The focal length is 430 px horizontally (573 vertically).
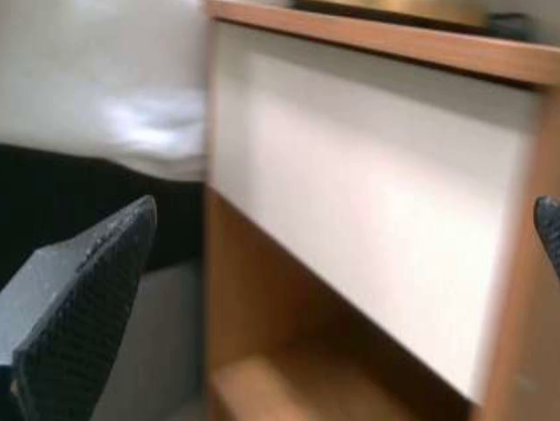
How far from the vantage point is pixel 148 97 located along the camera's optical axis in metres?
0.456

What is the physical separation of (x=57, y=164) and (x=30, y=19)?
4.19 inches

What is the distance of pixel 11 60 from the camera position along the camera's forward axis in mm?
387

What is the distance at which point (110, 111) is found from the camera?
0.440 m

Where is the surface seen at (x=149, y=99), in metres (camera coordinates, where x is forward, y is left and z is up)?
(0.458, 0.137, 0.088)

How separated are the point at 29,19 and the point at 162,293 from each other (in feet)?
0.891

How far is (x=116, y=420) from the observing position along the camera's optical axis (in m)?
0.558

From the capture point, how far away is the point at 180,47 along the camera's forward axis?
46.1 cm

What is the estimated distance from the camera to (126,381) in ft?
1.804

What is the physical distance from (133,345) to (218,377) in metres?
0.113

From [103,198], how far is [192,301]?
0.166m

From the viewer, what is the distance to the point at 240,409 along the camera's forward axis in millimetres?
539

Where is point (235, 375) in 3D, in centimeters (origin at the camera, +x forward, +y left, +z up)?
(58.0, 5.9, -16.4)

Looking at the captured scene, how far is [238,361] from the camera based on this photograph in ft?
1.977

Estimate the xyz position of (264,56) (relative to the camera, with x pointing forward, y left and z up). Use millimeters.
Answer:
(406, 15, 110)

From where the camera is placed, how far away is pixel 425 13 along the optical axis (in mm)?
353
